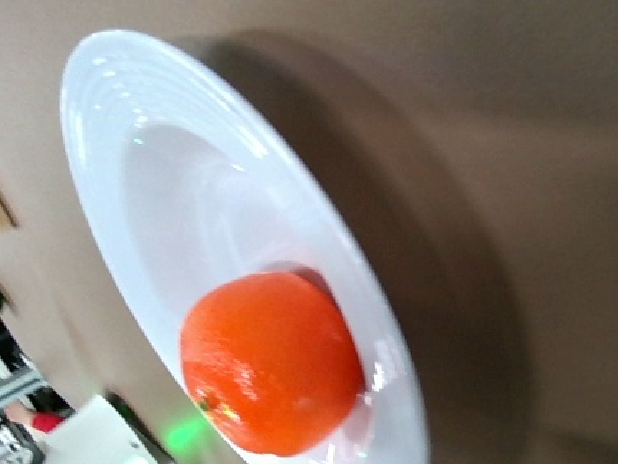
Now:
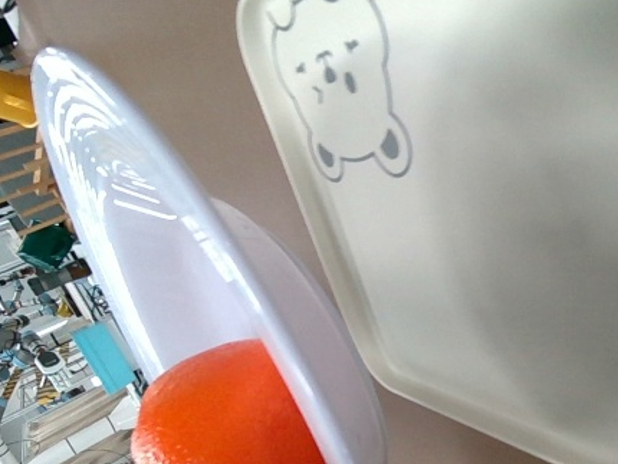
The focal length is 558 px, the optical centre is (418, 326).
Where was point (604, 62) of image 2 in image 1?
out of view
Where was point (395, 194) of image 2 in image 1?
out of view
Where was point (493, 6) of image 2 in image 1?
out of view
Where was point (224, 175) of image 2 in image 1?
out of view
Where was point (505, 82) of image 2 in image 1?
out of view
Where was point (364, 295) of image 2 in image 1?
out of view
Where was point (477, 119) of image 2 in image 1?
out of view
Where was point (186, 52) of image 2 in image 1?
out of view
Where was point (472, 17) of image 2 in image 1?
out of view
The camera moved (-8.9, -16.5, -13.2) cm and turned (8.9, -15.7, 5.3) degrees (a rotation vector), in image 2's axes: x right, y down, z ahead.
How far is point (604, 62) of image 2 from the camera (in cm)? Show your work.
In image 1: out of view, so can't triangulate
Estimated depth ~ 18.1 cm
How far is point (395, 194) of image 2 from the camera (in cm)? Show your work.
In image 1: out of view, so can't triangulate
Estimated depth ~ 30.7 cm
